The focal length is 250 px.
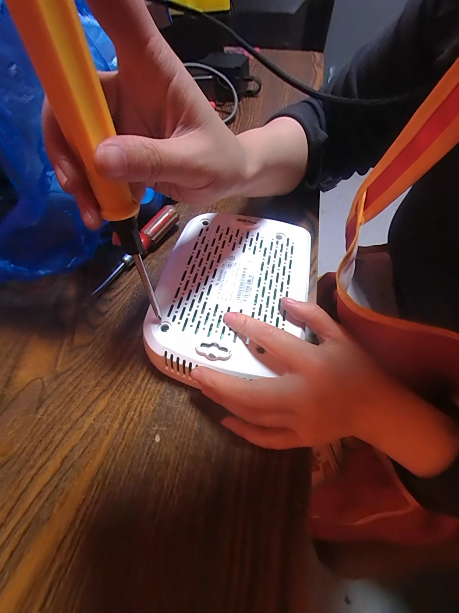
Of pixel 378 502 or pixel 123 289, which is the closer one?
pixel 123 289

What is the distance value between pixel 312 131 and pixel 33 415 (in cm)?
34.9

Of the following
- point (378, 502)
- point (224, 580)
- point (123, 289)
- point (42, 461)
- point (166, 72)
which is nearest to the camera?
point (166, 72)

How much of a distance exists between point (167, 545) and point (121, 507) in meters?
0.038

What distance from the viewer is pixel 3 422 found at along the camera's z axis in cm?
19.3

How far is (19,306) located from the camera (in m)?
0.252

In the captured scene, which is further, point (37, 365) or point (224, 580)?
point (37, 365)

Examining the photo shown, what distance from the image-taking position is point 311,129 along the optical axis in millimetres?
236

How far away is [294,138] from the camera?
228 millimetres

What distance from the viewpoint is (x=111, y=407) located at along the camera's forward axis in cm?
19.8

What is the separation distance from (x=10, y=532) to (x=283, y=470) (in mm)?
182

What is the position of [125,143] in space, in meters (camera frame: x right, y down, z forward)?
(-0.044, -0.070, 0.105)

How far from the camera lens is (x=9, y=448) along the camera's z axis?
0.184 m

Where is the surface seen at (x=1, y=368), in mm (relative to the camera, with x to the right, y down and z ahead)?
(-200, 55, 216)

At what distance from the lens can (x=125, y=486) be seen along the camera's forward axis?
171 mm

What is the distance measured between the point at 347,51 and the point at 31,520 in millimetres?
1687

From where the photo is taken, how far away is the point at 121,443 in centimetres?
18.4

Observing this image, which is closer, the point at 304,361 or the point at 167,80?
the point at 167,80

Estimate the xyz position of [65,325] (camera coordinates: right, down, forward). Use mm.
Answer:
(-160, 18, 240)

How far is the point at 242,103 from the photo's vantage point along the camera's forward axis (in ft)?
1.505

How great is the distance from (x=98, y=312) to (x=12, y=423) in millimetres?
107

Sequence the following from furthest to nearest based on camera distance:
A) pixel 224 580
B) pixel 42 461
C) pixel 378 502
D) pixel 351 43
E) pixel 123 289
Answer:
pixel 351 43 > pixel 378 502 > pixel 123 289 > pixel 42 461 > pixel 224 580

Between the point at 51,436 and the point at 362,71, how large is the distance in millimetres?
393
